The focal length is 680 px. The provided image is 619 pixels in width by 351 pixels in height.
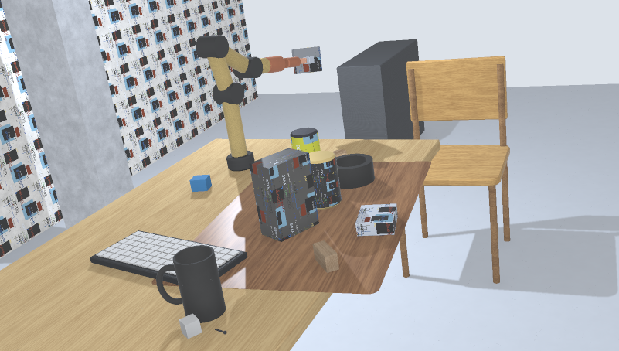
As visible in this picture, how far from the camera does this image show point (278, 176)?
1.28m

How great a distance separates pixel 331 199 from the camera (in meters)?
1.44

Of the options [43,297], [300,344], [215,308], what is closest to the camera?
[215,308]

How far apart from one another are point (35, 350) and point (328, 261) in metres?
0.49

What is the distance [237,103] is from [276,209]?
0.49 m

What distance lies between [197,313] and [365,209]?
16.65 inches

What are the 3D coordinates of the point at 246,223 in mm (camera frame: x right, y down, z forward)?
(-134, 101, 1432)

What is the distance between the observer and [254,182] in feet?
4.33

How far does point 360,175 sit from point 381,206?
0.641ft

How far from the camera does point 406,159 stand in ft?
5.47

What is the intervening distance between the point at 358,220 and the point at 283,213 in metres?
0.14

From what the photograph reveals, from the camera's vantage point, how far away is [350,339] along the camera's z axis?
253.9 centimetres

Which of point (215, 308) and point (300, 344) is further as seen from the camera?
point (300, 344)

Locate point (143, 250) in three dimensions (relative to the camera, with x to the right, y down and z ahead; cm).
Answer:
(-32.7, 14.7, 133.3)

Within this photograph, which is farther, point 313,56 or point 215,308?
point 313,56

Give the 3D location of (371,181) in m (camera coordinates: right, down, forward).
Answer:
(0.142, 0.013, 1.550)

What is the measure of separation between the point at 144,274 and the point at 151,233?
0.17 meters

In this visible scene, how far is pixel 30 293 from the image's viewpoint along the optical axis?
126.2cm

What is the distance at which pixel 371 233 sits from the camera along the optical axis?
128.9 centimetres

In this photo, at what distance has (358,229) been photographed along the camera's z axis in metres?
1.29

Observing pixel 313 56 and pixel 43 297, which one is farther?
pixel 313 56

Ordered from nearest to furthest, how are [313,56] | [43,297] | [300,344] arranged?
[43,297] → [313,56] → [300,344]

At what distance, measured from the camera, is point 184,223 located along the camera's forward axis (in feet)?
4.84
